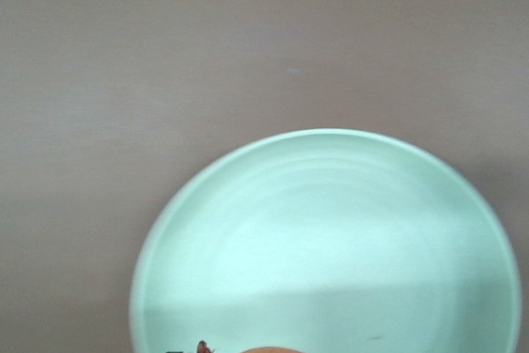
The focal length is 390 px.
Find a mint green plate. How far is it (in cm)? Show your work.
Location: (334, 245)
Edge pixels: (149, 234), (519, 298)
Apparent span = sqrt((519 - 149)^2 + (298 - 234)^2) = 375 px
Real span: about 21.9 cm
Distance = focal length * real span / apparent span = 390 * 21.9 / 375 = 22.8 cm
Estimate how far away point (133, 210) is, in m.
0.246
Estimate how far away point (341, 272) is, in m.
0.249
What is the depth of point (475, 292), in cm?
24.3
